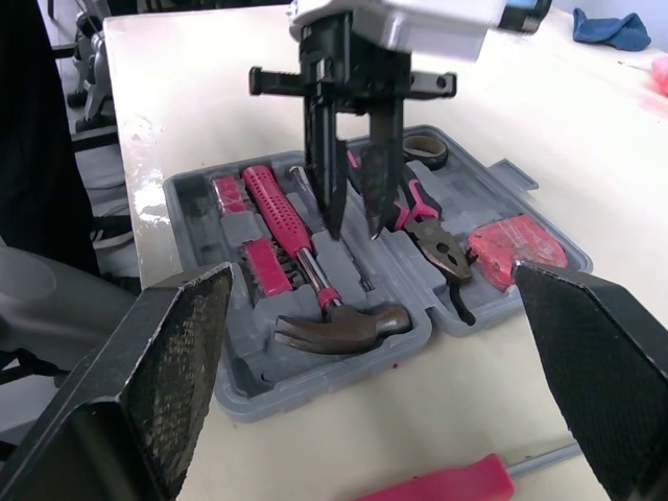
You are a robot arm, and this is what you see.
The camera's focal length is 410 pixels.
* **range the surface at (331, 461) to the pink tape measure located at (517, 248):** 6.9 in.
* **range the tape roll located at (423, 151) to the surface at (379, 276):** 5.8 in.
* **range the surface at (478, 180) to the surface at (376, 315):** 6.5 in.
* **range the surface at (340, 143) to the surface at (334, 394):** 5.1 in.
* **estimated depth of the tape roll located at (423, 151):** 13.8 in.
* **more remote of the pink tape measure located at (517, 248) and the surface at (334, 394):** The pink tape measure located at (517, 248).
